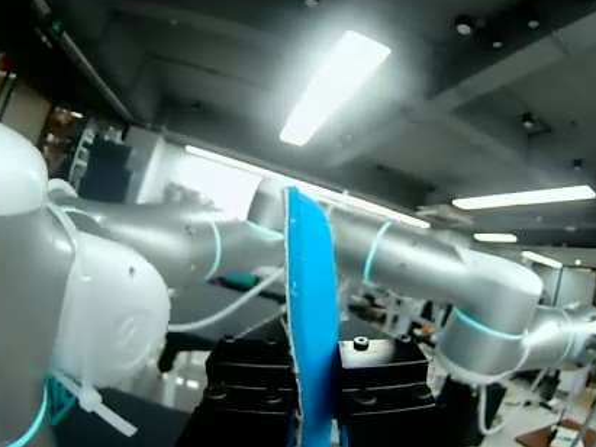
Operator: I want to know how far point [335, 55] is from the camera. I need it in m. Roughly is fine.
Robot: 1.7 m
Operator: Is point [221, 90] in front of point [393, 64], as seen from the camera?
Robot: no
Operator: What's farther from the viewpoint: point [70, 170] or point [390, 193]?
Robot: point [390, 193]
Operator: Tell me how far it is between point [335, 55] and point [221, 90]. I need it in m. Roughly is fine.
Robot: 3.5 m
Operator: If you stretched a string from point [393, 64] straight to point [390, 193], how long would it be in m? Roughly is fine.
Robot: 3.7 m
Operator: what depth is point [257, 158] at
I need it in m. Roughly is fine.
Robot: 6.0 m
